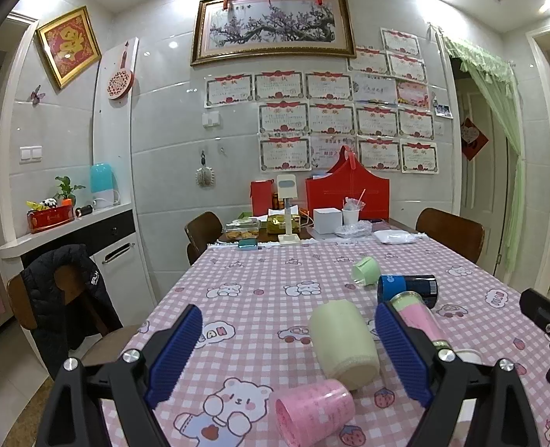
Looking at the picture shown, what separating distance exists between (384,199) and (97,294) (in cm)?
137.3

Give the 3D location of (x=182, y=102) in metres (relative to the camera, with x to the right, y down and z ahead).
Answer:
(-0.552, -0.722, 1.222)

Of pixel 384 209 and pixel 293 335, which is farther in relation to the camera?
pixel 384 209

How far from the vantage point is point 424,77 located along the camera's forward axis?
1115mm

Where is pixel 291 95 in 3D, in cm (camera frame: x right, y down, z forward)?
(8.5, -71.6, 120.1)

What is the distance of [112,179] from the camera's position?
129.5 centimetres

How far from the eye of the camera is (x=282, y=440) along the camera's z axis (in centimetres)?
17.1

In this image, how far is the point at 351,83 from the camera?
1167 mm

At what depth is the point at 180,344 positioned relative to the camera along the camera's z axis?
0.281 ft

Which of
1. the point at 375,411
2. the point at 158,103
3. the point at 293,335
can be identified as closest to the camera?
the point at 375,411

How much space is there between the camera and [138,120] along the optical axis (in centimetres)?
124.4

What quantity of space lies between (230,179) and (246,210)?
0.197 meters

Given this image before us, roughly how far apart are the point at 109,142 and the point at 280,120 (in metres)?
1.120

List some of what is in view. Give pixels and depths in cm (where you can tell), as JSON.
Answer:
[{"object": "pink cup", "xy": [312, 416], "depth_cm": 15.6}, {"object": "checked tablecloth", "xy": [246, 276], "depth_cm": 58.6}, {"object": "cream cup", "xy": [342, 344], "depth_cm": 23.6}, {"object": "dark can", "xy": [408, 288]}, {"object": "small green cup", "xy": [365, 272], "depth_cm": 46.9}, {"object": "pink-and-green canister", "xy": [417, 317], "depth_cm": 25.9}]

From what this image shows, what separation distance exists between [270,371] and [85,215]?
130.3 cm

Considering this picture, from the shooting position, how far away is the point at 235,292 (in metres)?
0.508

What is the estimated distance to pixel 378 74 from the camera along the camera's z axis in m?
1.140

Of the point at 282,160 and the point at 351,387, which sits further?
the point at 282,160
